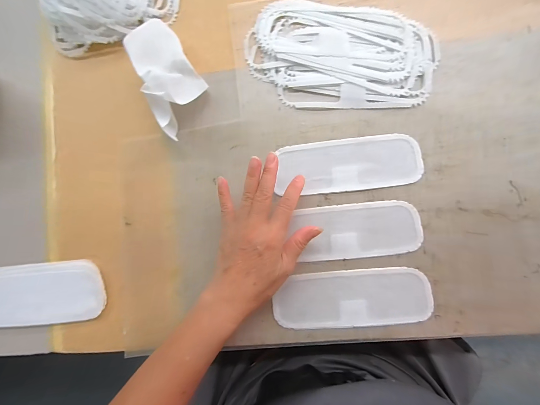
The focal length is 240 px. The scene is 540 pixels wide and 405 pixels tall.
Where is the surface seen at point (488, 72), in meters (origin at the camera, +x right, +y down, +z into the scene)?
(0.274, -0.163, 0.300)

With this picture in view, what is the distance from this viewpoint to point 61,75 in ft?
1.17

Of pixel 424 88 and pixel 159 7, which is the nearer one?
pixel 424 88

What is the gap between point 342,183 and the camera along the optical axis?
31.0 centimetres

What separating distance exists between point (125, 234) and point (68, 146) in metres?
0.17

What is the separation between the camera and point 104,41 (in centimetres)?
33.1

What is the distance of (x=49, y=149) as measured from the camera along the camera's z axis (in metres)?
0.34

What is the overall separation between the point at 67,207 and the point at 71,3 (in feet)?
0.88

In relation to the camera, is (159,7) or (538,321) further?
(159,7)

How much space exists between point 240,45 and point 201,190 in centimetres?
20.6

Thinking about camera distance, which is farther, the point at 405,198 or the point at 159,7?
the point at 159,7

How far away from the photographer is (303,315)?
0.30 meters

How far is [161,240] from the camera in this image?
1.056 ft

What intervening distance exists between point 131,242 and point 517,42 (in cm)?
55.6

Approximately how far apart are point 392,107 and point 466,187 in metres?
0.14

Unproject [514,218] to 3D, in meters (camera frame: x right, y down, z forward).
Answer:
(0.297, 0.019, 0.291)

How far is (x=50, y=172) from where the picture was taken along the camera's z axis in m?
0.34

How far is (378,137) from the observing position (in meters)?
0.31

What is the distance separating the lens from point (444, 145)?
0.30 m

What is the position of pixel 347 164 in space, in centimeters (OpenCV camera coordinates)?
(10.0, -4.9, 31.0)

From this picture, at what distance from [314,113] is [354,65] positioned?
77 mm
